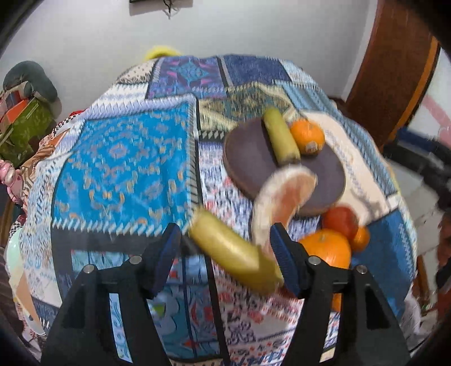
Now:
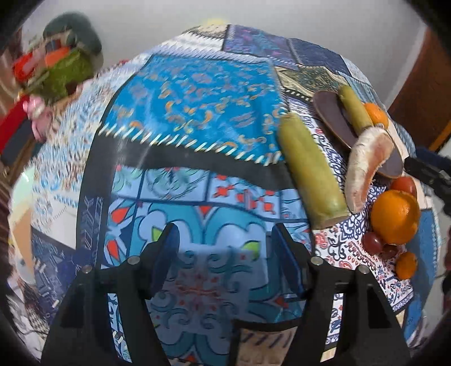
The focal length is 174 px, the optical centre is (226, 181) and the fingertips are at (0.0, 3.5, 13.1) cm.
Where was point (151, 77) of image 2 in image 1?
[77, 164]
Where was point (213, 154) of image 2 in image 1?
[129, 235]
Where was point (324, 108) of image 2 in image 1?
[235, 151]
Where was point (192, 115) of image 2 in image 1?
[110, 199]
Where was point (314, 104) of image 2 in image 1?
[224, 150]
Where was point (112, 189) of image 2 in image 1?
[73, 268]
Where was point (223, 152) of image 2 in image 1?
[136, 231]
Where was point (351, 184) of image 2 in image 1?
[254, 242]
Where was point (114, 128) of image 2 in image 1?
[61, 221]
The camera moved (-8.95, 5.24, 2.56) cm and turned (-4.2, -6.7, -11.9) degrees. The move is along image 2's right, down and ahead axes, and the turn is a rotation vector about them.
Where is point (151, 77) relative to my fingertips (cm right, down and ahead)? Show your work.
Match in image 1: (77, 164)
Lens distortion: too large to triangulate
Depth ≈ 17.7 cm
Right of the camera ≈ -9.5 cm
Down from the camera ≈ -13.3 cm
From the fingertips = (right, down, depth) − fingertips = (-9.5, -13.3, 17.7) − (0.0, 3.5, 13.1) = (-9.5, -16.8, 4.6) cm
Would closing now pinch that exact spot? no
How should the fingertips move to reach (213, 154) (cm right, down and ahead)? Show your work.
Match in image 1: (129, 235)
Lens distortion: too large to triangulate
Depth ≈ 16.2 cm
Right of the camera = (x − centre x) × depth ÷ focal length = (213 − 226) × 16.2 ÷ 174 = -1.2 cm
Down from the camera = (y − centre y) × depth ÷ focal length = (154 − 181) × 16.2 ÷ 174 = -2.5 cm
From the fingertips = (right, down, depth) − fingertips = (-1.2, -2.5, 16.2) − (0.0, 3.5, 13.1) = (-1.2, -6.0, 3.1) cm
Would closing now pinch that exact spot? no
